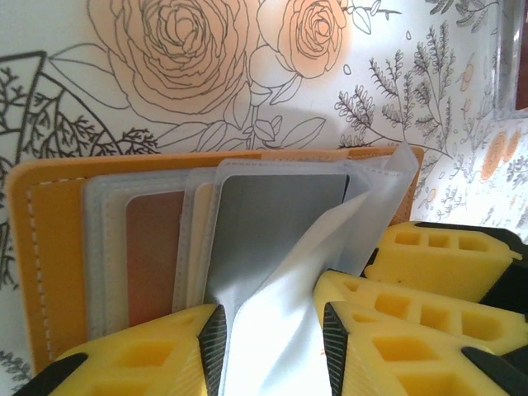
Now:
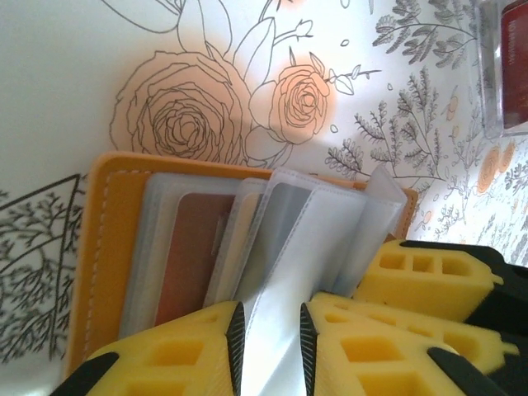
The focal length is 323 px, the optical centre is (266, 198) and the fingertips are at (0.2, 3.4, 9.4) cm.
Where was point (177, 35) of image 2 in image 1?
out of view
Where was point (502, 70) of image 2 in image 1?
[521, 46]
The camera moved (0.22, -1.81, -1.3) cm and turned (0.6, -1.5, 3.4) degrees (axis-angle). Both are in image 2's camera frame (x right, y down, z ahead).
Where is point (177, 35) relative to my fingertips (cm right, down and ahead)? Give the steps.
In image 1: out of view, so can't triangulate
Depth ≈ 7.7 cm
Right of the camera = (x − centre x) × depth ÷ focal length = (177 − 266) × 7.7 ÷ 323 = -2.1 cm
Down from the camera = (y − centre y) × depth ÷ focal length = (35 − 198) × 7.7 ÷ 323 = -3.9 cm
From the fingertips = (right, down, depth) − fingertips = (-2.1, -3.9, 7.7) − (0.2, 3.4, 9.4) = (-2.3, -7.3, -1.7) cm
Between the fingers? no
